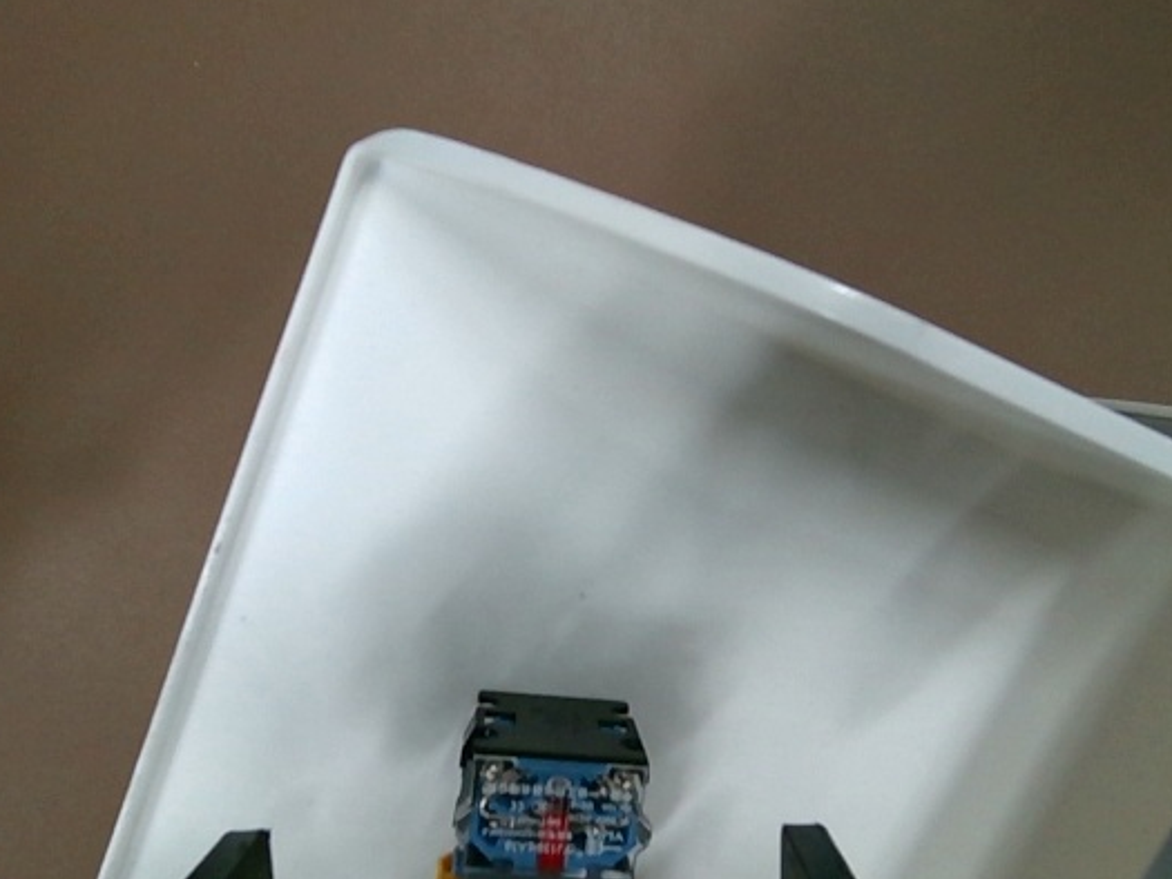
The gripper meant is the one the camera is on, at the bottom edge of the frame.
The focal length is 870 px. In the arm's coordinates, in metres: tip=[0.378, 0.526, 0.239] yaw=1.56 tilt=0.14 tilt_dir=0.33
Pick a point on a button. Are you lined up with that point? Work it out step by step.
Button: pixel (552, 846)
Going straight down, the gripper lands at: (527, 842)
Offset right in the image ≈ 0.005 m
Offset up in the image ≈ 0.001 m
Image right, in the arm's axes = (cos(yaw), sin(yaw)) = (cos(1.56), sin(1.56)) = (0.011, 1.000)
Image up, in the arm's axes = (-sin(yaw), cos(yaw)) = (-1.000, 0.011)
Move = offset right * image right + offset up * image up = 0.005 * (0.011, 1.000) + 0.001 * (-1.000, 0.011) = (-0.001, 0.005) m
Goal = tip + move = (0.378, 0.526) + (-0.001, 0.005) = (0.377, 0.531) m
Length of the move = sqrt((-0.001)^2 + 0.005^2) = 0.005 m
Lined up (within 0.02 m)? 0.005 < 0.02, so yes
